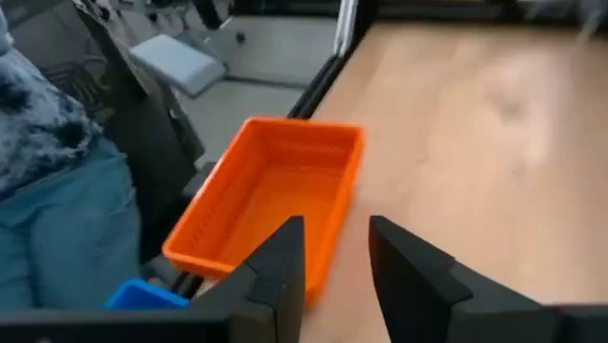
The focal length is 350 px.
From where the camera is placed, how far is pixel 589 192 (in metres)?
0.29

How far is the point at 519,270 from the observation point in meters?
0.26

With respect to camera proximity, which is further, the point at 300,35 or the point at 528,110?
the point at 300,35

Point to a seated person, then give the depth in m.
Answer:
[39, 198], 0.515 m

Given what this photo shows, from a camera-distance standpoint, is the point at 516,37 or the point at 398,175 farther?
the point at 516,37

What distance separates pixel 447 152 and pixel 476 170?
0.03m

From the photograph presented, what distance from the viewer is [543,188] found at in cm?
30.2

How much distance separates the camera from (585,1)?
18.53 inches

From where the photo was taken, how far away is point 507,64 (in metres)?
0.43

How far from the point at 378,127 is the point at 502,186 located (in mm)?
140

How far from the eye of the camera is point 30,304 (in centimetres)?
49.5

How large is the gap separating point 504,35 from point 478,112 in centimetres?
17.9

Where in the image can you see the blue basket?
(142, 297)

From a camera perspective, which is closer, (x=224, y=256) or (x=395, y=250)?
(x=395, y=250)

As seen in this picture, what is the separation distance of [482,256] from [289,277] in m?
0.25

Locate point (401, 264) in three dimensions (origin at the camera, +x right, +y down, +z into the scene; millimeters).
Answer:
(22, 21, 79)

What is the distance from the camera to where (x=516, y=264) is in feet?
0.85

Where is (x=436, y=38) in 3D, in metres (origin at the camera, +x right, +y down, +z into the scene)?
(0.192, -0.192, 0.505)

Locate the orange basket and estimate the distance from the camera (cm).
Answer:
[268,208], 32.8 cm

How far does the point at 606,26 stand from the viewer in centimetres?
45.3
